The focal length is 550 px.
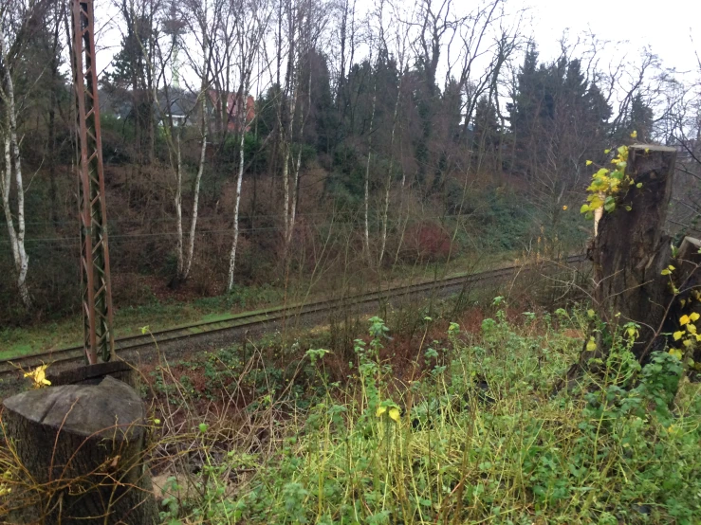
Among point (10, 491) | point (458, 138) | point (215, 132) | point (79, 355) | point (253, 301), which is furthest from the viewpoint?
point (458, 138)

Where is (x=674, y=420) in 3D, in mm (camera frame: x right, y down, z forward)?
(2180, 1061, 3689)

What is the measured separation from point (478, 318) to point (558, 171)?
1053 cm

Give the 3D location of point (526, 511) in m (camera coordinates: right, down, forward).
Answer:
(0.99, 1.40, 3.09)

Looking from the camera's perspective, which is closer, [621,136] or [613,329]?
[613,329]

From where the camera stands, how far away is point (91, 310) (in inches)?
151

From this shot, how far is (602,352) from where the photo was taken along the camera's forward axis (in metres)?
4.62

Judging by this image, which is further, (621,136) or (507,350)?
(621,136)

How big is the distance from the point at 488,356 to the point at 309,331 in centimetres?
691

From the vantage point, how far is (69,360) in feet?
39.1

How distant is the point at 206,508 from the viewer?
3.24 meters

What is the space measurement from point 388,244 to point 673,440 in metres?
12.9

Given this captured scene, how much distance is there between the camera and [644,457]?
133 inches

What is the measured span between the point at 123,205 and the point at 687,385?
20.3 meters

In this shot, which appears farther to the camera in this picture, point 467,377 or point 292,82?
point 292,82

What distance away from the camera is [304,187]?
81.7 feet

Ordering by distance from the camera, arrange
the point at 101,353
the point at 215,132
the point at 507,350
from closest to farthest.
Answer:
1. the point at 101,353
2. the point at 507,350
3. the point at 215,132

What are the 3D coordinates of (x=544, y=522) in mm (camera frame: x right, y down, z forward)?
(1046, 1407, 2967)

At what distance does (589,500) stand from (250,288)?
59.4 feet

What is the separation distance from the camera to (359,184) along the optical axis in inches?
1037

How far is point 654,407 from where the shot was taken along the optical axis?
3760mm

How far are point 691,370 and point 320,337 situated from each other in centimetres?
800

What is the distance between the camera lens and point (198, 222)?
22031 mm
